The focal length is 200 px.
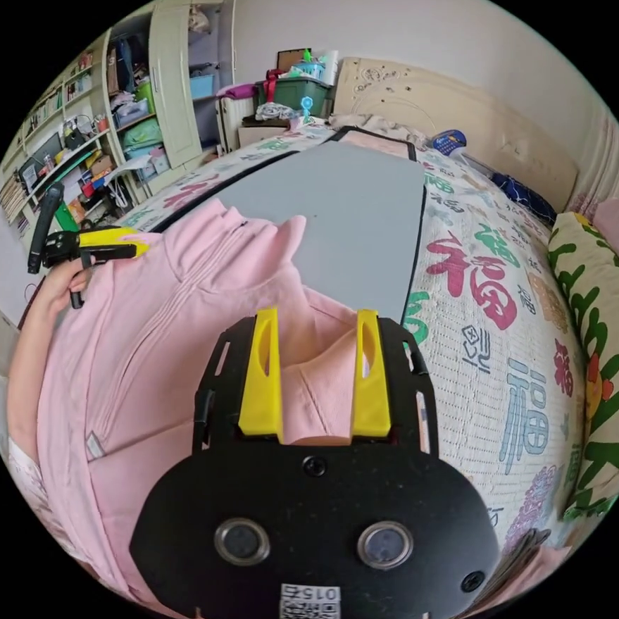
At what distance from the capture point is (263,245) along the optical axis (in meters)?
0.346

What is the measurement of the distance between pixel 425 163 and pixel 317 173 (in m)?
0.830

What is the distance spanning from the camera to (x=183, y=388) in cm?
22.0

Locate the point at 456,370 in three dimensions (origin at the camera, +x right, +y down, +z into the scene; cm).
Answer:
(23.6, 9.6, 25.6)

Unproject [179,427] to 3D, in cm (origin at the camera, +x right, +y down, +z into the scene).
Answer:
(-16.3, 14.6, 18.9)

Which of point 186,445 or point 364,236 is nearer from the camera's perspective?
point 186,445

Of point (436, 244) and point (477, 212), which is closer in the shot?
point (436, 244)

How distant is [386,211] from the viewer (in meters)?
0.475

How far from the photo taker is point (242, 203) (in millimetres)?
471

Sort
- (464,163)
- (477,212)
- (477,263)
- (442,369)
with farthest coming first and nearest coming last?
(464,163), (477,212), (477,263), (442,369)

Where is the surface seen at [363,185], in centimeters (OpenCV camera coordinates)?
(17.3, -40.7, 56.3)

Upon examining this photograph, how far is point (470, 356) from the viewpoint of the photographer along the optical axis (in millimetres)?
267

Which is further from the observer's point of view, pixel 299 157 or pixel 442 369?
pixel 299 157

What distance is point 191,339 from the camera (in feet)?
0.848

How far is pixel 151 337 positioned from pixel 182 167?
3289 millimetres

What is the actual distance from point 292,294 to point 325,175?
549 millimetres

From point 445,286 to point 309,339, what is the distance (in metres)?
0.300

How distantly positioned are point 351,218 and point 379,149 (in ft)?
3.158

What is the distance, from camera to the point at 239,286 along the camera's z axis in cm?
31.0

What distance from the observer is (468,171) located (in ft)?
3.293

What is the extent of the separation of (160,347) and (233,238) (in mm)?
242

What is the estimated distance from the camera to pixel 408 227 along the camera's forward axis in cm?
44.1

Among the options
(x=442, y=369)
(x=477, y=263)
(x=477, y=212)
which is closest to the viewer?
(x=442, y=369)
